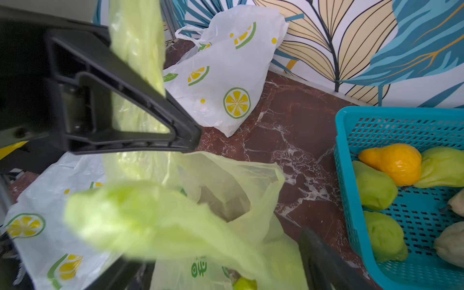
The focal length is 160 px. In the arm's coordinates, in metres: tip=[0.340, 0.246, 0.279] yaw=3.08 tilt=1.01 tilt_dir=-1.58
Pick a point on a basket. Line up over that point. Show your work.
Basket: pixel (369, 127)
Where the gripper would land: (240, 244)
Offset right in the image ≈ 0.267 m
Offset up in the image ≈ 0.189 m
Image right, in the arm's axes = (cos(yaw), sin(yaw)) = (cos(3.08), sin(3.08)) = (-0.998, 0.062)
Image up, in the arm's axes = (-sin(yaw), cos(yaw)) = (-0.062, -0.998)
Move = offset right × image right + offset up × image up = 0.267 × (-0.998, 0.062) + 0.189 × (-0.062, -0.998) = (-0.278, -0.172) m
New position = tip + move = (0.340, 0.246) + (-0.278, -0.172) = (0.062, 0.074) m
Length of the move = √((-0.278)² + (-0.172)²) = 0.327 m
Lined up before the move (within 0.02 m)? 0.327 ≥ 0.02, so no
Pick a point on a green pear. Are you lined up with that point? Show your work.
Green pear: pixel (377, 188)
Where the gripper would land: (240, 244)
Offset right in the image ≈ 0.237 m
Offset up in the image ≈ 0.076 m
Image right, in the arm's axes = (cos(yaw), sin(yaw)) = (cos(3.08), sin(3.08)) = (-0.998, 0.062)
Image up, in the arm's axes = (-sin(yaw), cos(yaw)) = (-0.062, -0.998)
Move = offset right × image right + offset up × image up = 0.237 × (-0.998, 0.062) + 0.076 × (-0.062, -0.998) = (-0.241, -0.061) m
New position = tip + move = (0.340, 0.246) + (-0.241, -0.061) = (0.099, 0.185) m
Length of the move = √((-0.241)² + (-0.061)²) = 0.249 m
Lined up (within 0.02 m)? 0.249 ≥ 0.02, so no
